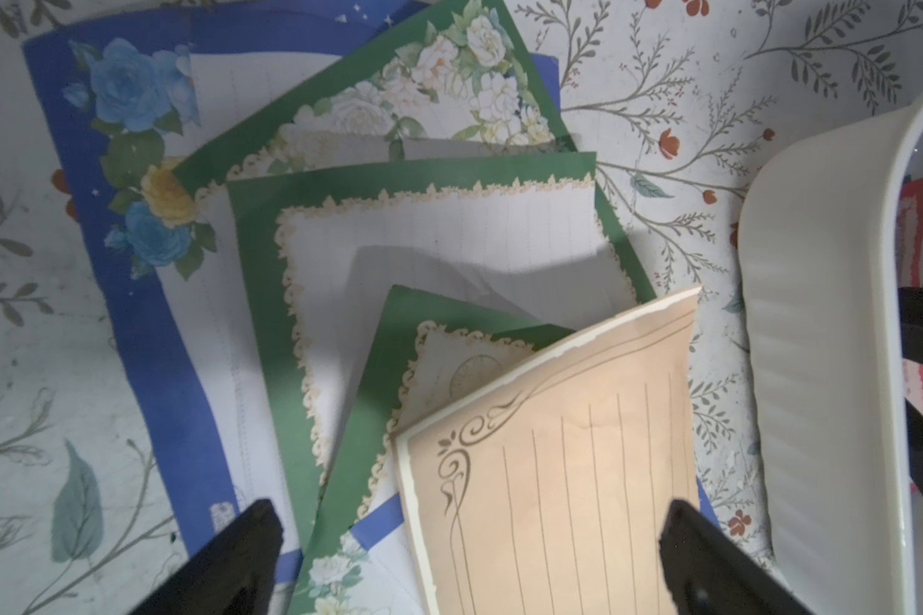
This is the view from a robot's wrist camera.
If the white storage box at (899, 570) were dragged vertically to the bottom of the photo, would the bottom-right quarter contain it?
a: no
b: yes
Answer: b
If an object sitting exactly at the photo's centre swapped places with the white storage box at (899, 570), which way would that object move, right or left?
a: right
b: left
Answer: a
